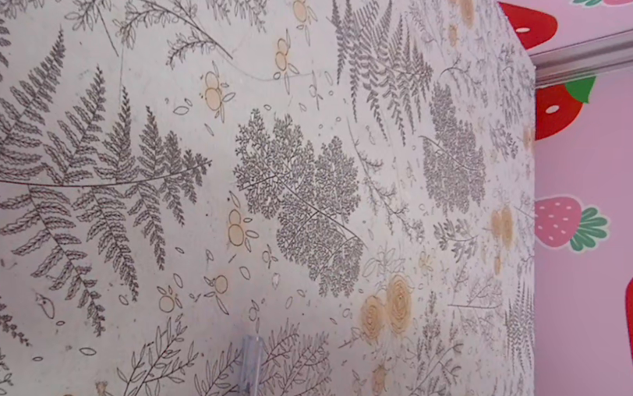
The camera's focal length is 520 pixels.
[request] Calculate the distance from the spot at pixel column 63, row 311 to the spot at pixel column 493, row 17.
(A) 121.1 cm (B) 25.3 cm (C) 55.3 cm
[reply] (C) 55.3 cm
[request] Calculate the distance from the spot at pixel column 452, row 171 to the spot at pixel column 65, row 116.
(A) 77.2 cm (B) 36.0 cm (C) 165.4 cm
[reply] (B) 36.0 cm
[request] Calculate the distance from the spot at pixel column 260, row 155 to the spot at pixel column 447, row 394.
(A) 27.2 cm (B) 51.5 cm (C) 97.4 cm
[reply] (A) 27.2 cm
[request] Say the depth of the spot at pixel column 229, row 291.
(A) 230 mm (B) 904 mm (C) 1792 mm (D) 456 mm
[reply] (A) 230 mm
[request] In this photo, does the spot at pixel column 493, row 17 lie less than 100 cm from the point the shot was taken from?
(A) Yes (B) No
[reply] (A) Yes
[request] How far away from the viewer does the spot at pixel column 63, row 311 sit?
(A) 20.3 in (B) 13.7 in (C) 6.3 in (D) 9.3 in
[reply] (C) 6.3 in
